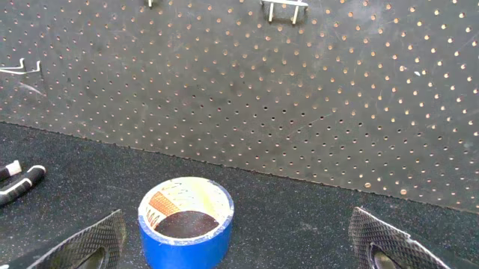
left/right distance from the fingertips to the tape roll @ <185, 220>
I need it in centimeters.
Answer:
6.2 left
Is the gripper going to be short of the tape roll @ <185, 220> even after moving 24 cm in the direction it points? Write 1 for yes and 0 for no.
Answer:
0
